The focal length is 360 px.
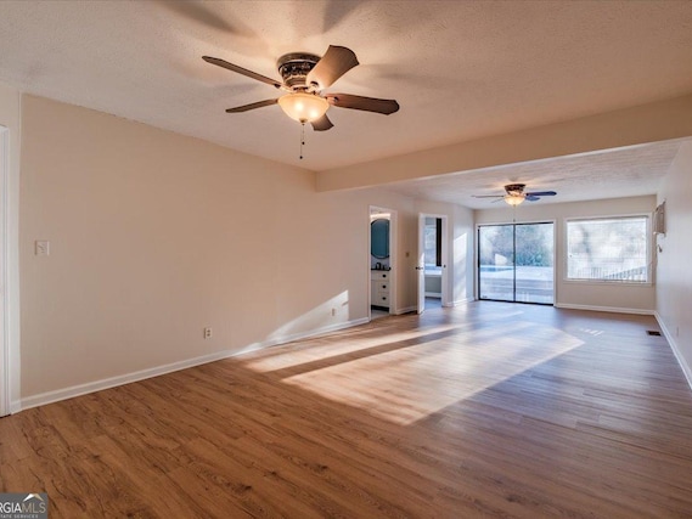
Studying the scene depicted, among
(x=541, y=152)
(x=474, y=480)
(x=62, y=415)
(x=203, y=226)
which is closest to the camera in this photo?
(x=474, y=480)

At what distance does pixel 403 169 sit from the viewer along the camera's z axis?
448 cm

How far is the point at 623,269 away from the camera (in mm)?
7430

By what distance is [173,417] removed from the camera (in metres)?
2.79

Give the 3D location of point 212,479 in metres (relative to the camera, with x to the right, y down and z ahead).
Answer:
(-0.74, 1.23, 2.04)

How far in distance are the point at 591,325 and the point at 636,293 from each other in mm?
2095

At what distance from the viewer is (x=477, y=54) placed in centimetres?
223

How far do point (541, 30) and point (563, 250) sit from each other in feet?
24.1

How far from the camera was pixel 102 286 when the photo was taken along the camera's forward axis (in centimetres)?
339

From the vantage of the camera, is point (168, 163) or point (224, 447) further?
point (168, 163)

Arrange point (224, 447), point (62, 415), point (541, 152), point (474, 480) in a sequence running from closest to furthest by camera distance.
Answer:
point (474, 480), point (224, 447), point (62, 415), point (541, 152)

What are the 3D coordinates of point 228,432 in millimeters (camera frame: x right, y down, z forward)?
(-826, 1218, 2567)

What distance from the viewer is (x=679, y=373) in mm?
3535

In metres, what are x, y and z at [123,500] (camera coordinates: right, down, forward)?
(-1.13, 1.23, 1.88)

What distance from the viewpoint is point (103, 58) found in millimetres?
2411

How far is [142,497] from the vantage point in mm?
1896

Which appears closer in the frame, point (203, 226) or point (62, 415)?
point (62, 415)

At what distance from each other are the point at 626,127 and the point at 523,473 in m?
2.90

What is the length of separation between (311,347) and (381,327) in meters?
1.58

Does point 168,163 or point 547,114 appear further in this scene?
point 168,163

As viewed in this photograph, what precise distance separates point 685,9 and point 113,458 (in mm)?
4040

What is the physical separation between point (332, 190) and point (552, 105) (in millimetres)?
3060

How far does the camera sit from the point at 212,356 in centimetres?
422
